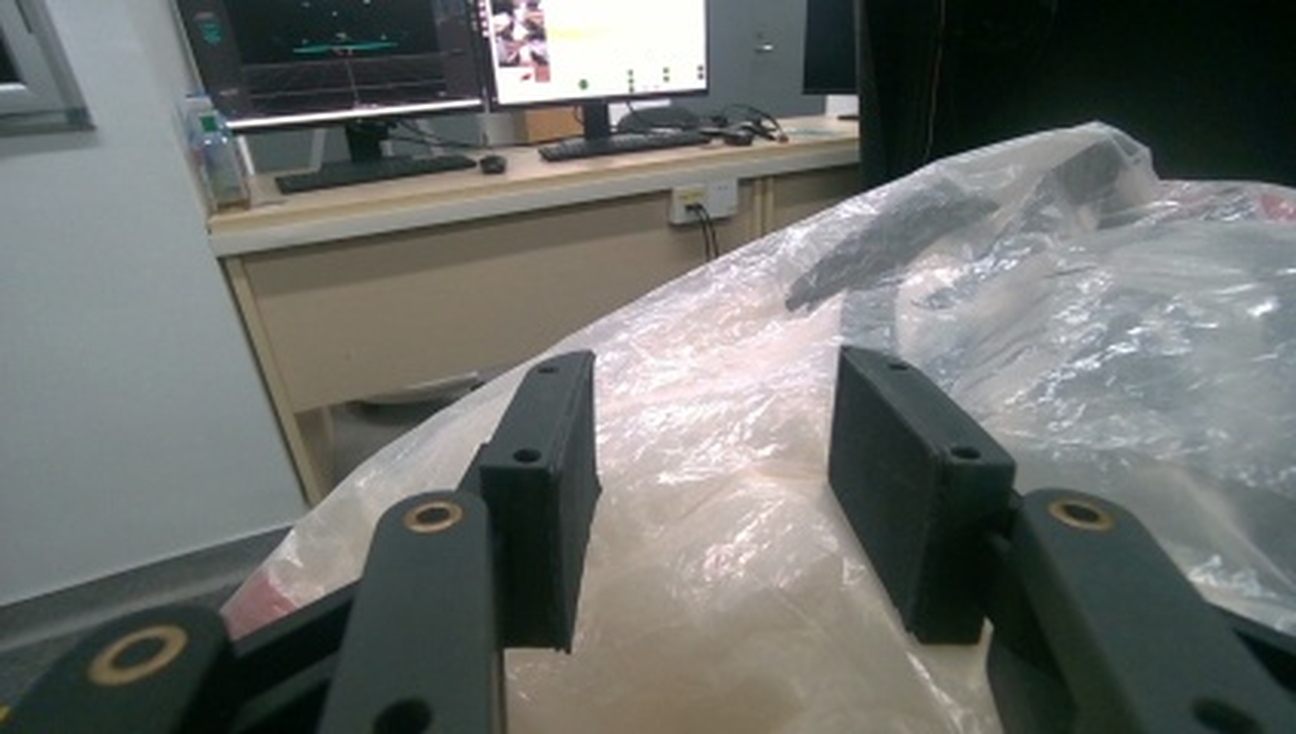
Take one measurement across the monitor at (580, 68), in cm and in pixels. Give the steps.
Actual span ~ 58.6 cm
Edges: (487, 68), (707, 68)
Apparent span = 707 - 487 = 220 px
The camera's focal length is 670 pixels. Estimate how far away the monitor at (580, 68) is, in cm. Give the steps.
Depth = focal length * actual span / apparent span = 670 * 58.6 / 220 = 178.5 cm
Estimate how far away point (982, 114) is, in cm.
135.6
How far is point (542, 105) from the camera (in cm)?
169.7
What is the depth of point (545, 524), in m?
0.074
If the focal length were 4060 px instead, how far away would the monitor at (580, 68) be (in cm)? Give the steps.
Depth = focal length * actual span / apparent span = 4060 * 58.6 / 220 = 1081.4 cm
